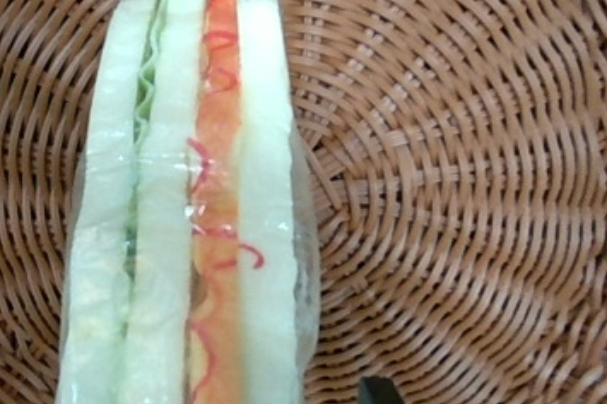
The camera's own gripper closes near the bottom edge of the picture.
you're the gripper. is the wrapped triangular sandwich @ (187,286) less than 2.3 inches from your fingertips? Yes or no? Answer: yes
